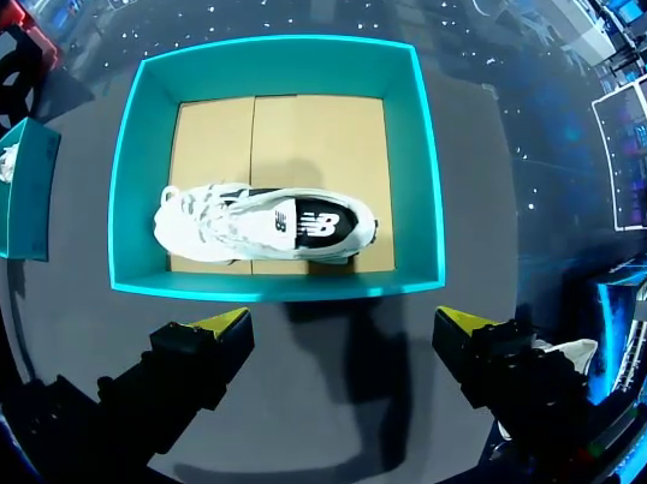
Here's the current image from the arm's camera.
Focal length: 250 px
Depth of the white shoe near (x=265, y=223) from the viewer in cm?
27.2
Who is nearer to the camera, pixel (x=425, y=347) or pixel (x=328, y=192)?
pixel (x=328, y=192)
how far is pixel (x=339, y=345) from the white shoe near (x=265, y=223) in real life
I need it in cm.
22.3
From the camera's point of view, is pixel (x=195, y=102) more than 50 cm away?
no
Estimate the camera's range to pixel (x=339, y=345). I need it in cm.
37.3
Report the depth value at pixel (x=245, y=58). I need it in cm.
26.0
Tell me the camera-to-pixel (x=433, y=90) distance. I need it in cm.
38.8
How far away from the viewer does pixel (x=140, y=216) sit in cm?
27.9
